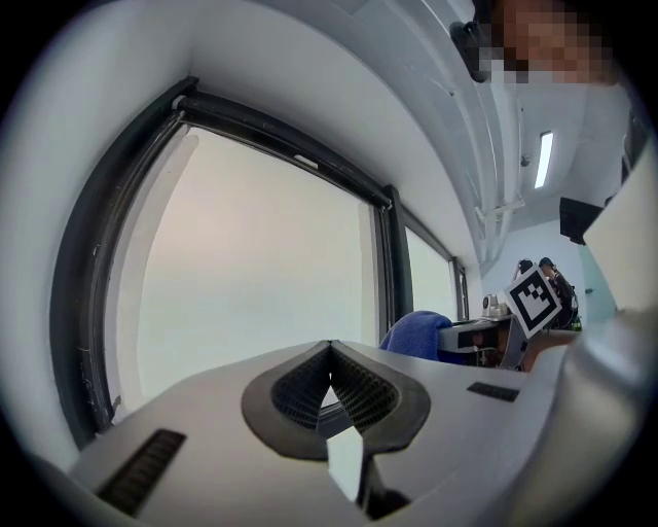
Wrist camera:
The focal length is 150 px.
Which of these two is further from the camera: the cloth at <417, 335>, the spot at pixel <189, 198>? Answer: the spot at pixel <189, 198>
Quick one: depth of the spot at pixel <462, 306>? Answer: around 162.5 cm
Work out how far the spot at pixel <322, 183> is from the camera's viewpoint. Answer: around 57.4 cm
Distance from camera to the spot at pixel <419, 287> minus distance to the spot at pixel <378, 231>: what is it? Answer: around 27.0 cm
